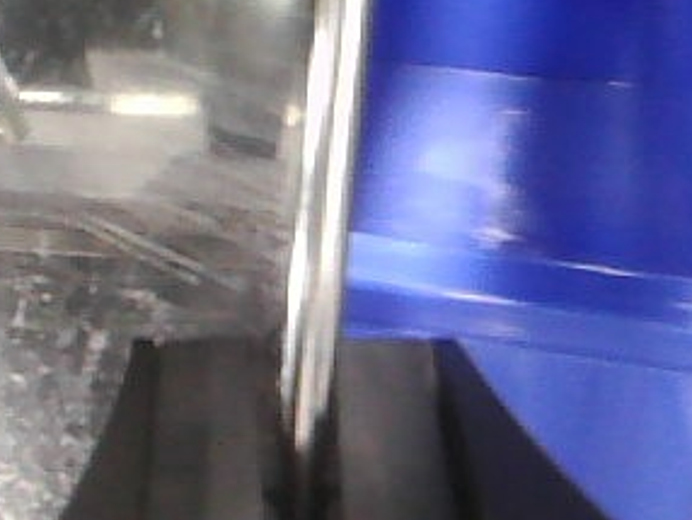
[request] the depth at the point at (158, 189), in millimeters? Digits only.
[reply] 183
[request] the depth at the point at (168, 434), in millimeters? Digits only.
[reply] 102
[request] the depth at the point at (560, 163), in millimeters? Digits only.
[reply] 600
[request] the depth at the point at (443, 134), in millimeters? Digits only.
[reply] 615
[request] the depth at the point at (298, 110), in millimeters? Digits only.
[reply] 177
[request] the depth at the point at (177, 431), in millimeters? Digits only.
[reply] 103
